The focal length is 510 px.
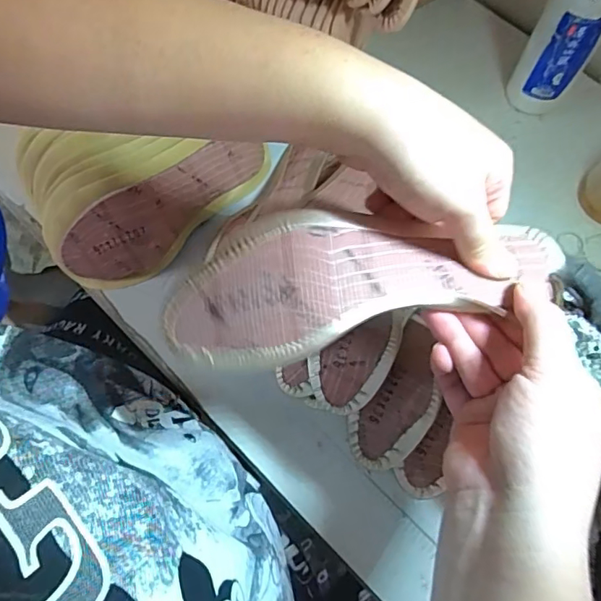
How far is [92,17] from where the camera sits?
0.678ft

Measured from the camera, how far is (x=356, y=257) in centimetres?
26.5

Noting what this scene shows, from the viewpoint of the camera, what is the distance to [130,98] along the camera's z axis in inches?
8.79

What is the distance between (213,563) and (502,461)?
141 mm

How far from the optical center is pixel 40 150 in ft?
1.571

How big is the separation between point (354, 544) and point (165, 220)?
330 mm

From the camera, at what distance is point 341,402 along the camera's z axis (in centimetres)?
42.6

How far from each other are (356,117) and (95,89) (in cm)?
11.4

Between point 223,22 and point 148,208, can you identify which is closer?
point 223,22

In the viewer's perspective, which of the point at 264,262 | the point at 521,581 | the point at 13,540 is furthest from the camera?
the point at 264,262

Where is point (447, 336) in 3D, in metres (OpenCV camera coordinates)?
(0.081, 0.020, 0.280)

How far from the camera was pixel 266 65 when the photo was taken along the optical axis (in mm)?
215

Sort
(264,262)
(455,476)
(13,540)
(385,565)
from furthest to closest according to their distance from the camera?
(385,565), (264,262), (455,476), (13,540)

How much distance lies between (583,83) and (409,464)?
43.4 centimetres

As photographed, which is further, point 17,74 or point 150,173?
point 150,173

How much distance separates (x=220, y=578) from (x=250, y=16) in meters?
0.253

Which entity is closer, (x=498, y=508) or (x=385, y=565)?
(x=498, y=508)

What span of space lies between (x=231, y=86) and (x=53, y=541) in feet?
0.630

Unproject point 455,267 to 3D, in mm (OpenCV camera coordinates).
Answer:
(85, -18, 280)

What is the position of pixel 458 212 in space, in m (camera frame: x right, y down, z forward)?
(0.075, -0.042, 0.244)

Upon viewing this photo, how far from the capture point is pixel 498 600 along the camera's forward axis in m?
0.208

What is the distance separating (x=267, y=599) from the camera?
31.6 centimetres

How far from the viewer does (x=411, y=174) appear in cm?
23.6
